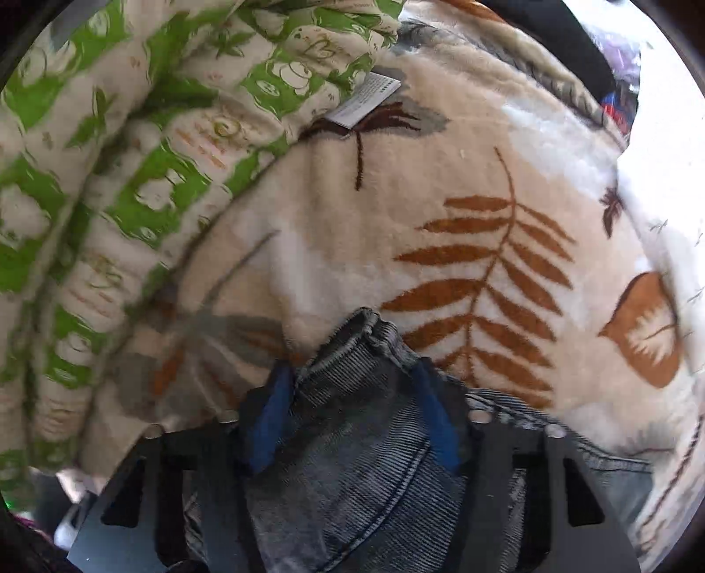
[INFO] pixel (508, 103) camera distance (m): 0.142
[INFO] pixel (208, 176) depth value (m): 0.104
[INFO] camera range to pixel (484, 336) (m): 0.117
[INFO] distance camera to pixel (419, 84) (m): 0.149
[INFO] farther item, pixel (154, 310) vs pixel (474, 161): pixel (474, 161)
[INFO] pixel (347, 72) distance from viewpoint (m): 0.121
